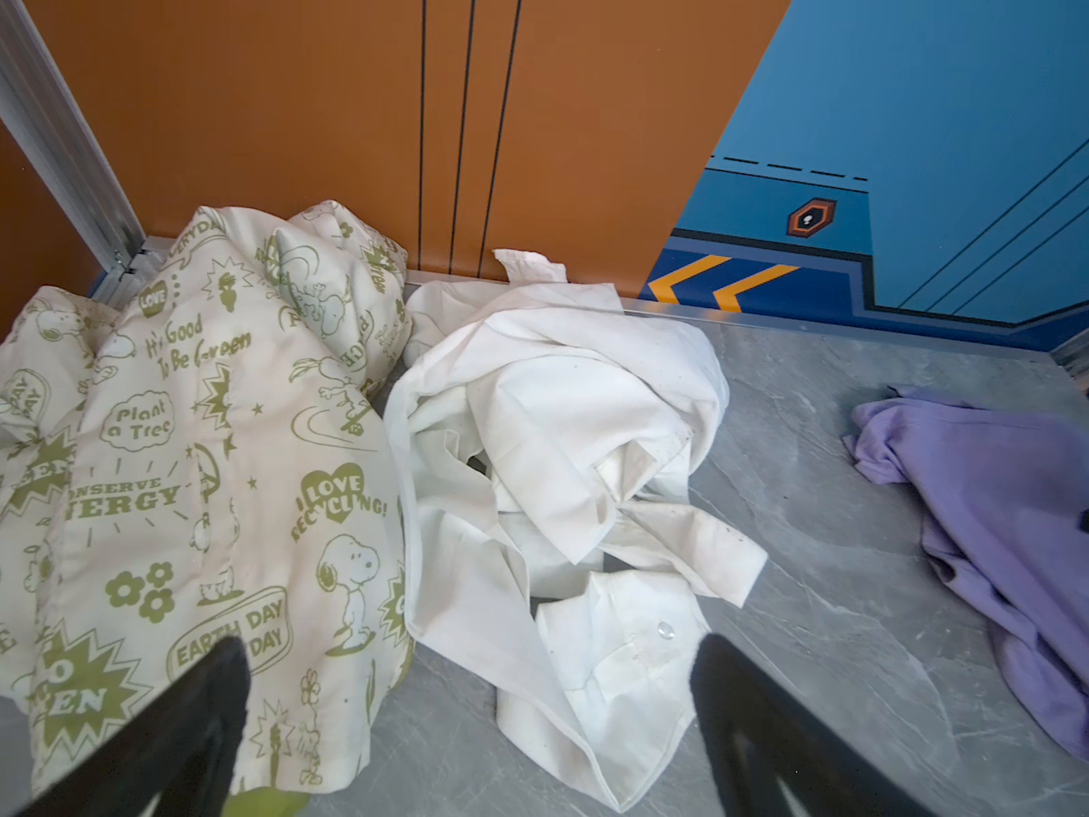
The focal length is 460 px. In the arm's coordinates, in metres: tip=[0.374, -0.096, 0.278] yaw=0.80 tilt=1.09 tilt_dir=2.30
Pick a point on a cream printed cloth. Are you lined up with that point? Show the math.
Cream printed cloth: pixel (184, 489)
Spot straight below the gripper: (418, 724)
Gap right in the image ≈ -0.157 m
Gap up in the image ≈ 0.113 m
Image right, in the arm's axes = (cos(yaw), sin(yaw)) = (cos(0.80), sin(0.80)) = (0.697, 0.717)
Image up, in the arm's axes = (-sin(yaw), cos(yaw)) = (-0.717, 0.697)
Move = gap right × image right + gap up × image up = -0.157 × (0.697, 0.717) + 0.113 × (-0.717, 0.697) = (-0.190, -0.034) m
New position = tip + move = (0.374, -0.096) + (-0.190, -0.034) = (0.184, -0.130) m
Length of the move = √((-0.190)² + (-0.034)²) = 0.193 m
Lined up (within 0.02 m)? 0.193 ≥ 0.02, so no
